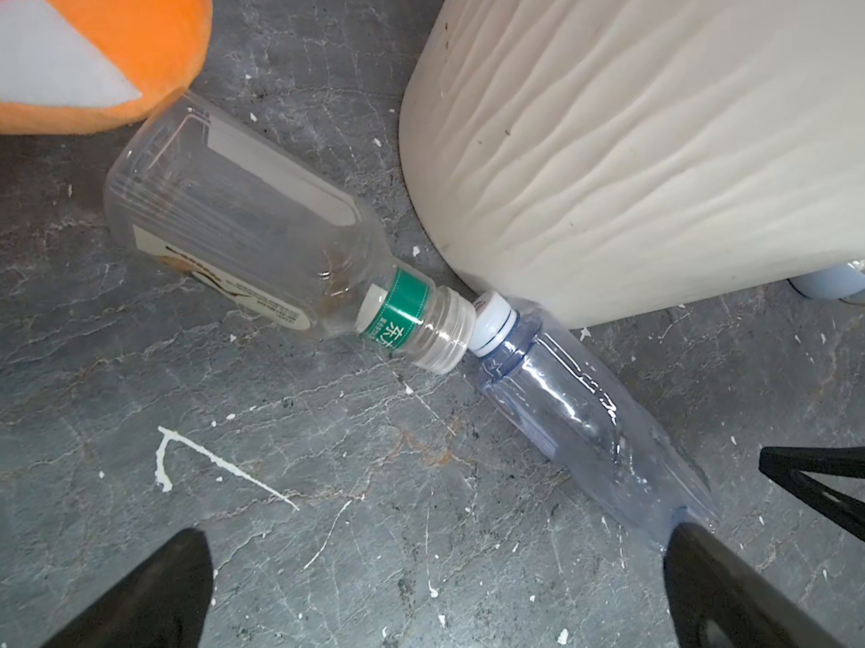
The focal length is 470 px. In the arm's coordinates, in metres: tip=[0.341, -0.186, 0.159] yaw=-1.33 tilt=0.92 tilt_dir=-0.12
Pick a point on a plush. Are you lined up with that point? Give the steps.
Plush: pixel (150, 5)
Where the gripper would land if it went straight down: (302, 522)
Offset right in the image ≈ -0.086 m
Offset up in the image ≈ 0.163 m
Image right, in the arm's axes = (cos(yaw), sin(yaw)) = (cos(-1.33), sin(-1.33)) = (0.238, -0.971)
Image up, in the arm's axes = (-sin(yaw), cos(yaw)) = (0.971, 0.238)
Move = offset right · image right + offset up · image up = -0.086 · (0.238, -0.971) + 0.163 · (0.971, 0.238) = (0.138, 0.122) m
Goal = tip + move = (0.341, -0.186) + (0.138, 0.122) = (0.479, -0.064) m
Distance to move = √(0.138² + 0.122²) = 0.184 m
Lined up (within 0.02 m)? 0.184 ≥ 0.02, so no
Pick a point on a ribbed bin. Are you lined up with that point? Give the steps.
Ribbed bin: pixel (714, 113)
Where the gripper would land if it went straight down: (302, 522)
Offset right in the image ≈ 0.077 m
Offset up in the image ≈ 0.109 m
Image right, in the arm's axes = (cos(yaw), sin(yaw)) = (cos(-1.33), sin(-1.33)) = (0.238, -0.971)
Image up, in the arm's axes = (-sin(yaw), cos(yaw)) = (0.971, 0.238)
Move = offset right · image right + offset up · image up = 0.077 · (0.238, -0.971) + 0.109 · (0.971, 0.238) = (0.124, -0.049) m
Goal = tip + move = (0.341, -0.186) + (0.124, -0.049) = (0.465, -0.235) m
Distance to move = √(0.124² + (-0.049)²) = 0.133 m
Lined up (within 0.02 m)? 0.133 ≥ 0.02, so no
